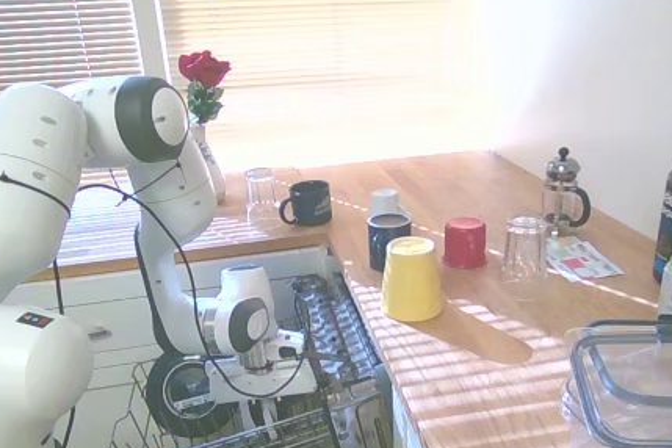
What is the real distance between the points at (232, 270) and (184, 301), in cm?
9.6
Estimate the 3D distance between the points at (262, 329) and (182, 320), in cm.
12.8
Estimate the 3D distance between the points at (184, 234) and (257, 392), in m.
0.388
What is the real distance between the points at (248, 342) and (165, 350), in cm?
13.7
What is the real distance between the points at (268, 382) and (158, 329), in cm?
24.0
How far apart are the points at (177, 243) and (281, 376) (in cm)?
35.6
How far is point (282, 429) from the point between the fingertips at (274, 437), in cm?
3.1
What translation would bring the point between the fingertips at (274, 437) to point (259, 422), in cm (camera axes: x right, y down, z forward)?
-2.7, -3.6, -2.1
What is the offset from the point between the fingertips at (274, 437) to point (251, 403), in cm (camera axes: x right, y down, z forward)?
-4.0, -7.4, -3.2
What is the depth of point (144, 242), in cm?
90.4
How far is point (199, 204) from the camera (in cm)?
84.4
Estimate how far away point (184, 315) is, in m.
0.984
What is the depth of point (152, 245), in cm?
89.6
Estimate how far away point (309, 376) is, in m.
1.111
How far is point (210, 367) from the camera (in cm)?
111.4
